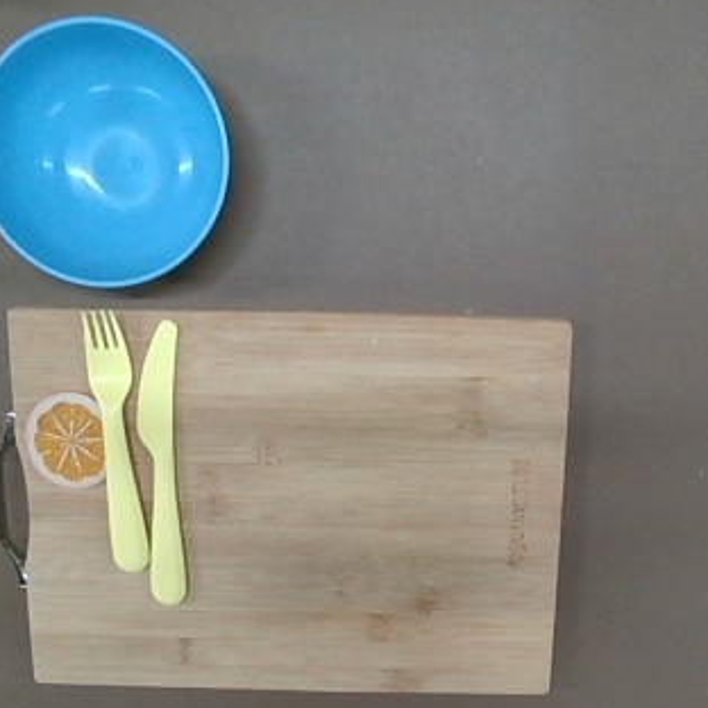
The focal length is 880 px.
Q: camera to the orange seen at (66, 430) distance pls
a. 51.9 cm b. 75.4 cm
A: a.
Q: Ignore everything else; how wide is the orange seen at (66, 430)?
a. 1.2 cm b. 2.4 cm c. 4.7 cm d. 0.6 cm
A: c.
